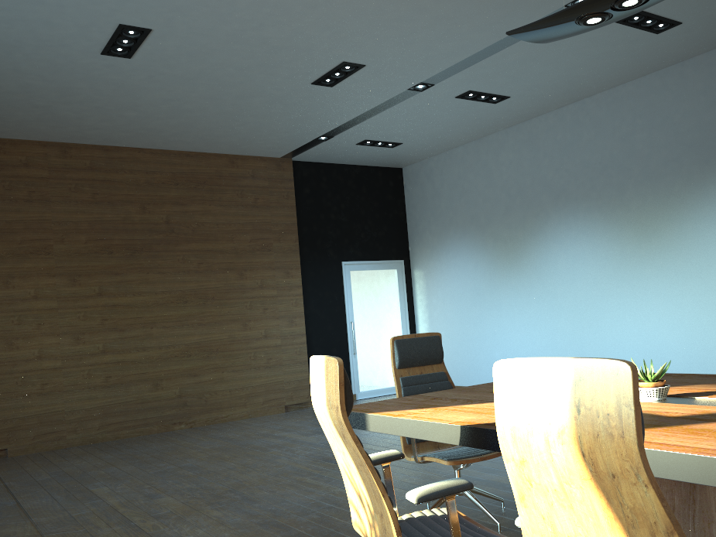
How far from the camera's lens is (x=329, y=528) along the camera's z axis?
4096mm

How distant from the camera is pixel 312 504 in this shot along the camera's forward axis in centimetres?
468

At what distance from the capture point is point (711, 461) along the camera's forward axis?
182cm

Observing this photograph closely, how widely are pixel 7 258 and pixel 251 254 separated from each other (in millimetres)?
3085

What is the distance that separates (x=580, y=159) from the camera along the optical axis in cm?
852

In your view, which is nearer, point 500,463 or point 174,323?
point 500,463

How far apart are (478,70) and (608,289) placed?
3.07 m

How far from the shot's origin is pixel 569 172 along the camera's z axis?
8.66m

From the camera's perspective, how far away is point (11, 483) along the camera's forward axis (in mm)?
6301

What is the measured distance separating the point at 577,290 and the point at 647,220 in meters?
1.28

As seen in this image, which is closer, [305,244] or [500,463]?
[500,463]

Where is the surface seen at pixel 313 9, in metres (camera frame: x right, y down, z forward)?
(-0.35, -2.04, 5.51)

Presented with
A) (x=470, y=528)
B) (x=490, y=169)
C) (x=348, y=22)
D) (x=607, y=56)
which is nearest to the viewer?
(x=470, y=528)

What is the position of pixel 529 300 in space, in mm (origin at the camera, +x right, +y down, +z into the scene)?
(2320, 437, 9259)

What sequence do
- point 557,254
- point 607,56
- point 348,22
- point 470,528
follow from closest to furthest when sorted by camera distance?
point 470,528, point 348,22, point 607,56, point 557,254

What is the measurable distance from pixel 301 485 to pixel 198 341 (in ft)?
14.3

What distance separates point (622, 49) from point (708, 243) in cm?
220

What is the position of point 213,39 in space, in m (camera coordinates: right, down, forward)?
(-1.23, -1.94, 5.91)

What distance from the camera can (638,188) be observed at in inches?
309

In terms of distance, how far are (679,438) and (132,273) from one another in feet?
25.6

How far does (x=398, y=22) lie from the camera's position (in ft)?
19.3

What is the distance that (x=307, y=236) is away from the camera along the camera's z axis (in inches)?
410

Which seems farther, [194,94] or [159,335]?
[159,335]
